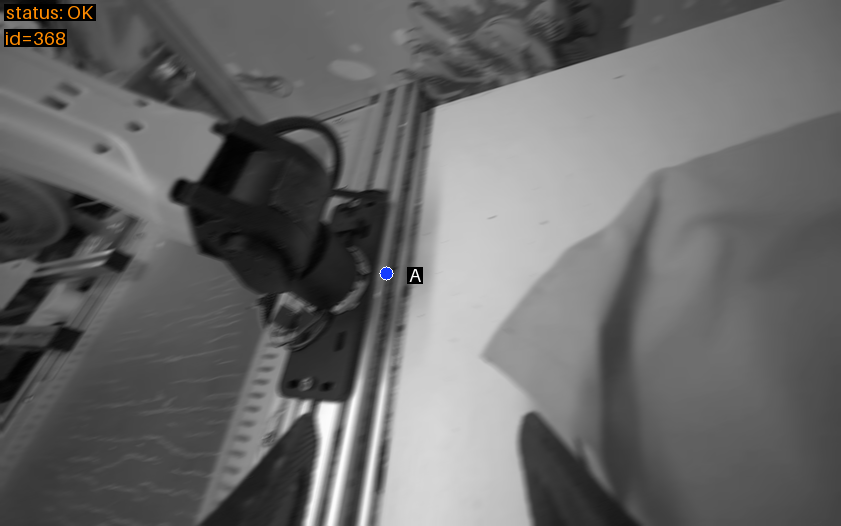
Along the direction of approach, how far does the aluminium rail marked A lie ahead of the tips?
19.4 centimetres
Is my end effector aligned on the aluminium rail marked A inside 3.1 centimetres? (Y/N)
N
